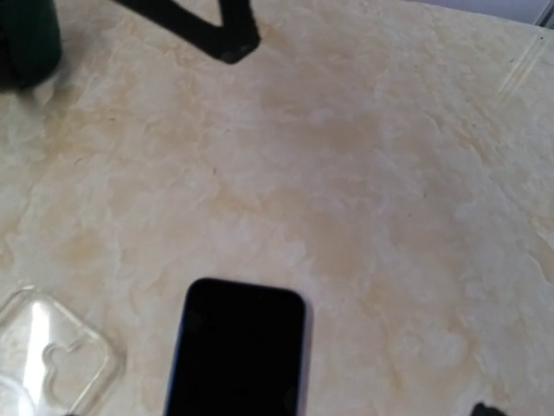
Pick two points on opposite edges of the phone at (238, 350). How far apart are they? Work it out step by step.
Actual size ~ 7.1 cm
Edge pixels: (176, 346), (302, 355)
Size in the image = sqrt((302 - 176)**2 + (355 - 346)**2) = 126 px
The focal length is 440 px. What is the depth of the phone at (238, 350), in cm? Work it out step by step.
Depth = focal length * actual size / size in the image = 440 * 7.1 / 126 = 24.8 cm
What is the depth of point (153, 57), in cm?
36.8
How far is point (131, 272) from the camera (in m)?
0.263
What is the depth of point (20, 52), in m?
0.300
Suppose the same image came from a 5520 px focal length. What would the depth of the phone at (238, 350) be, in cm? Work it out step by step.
Depth = focal length * actual size / size in the image = 5520 * 7.1 / 126 = 311.0 cm
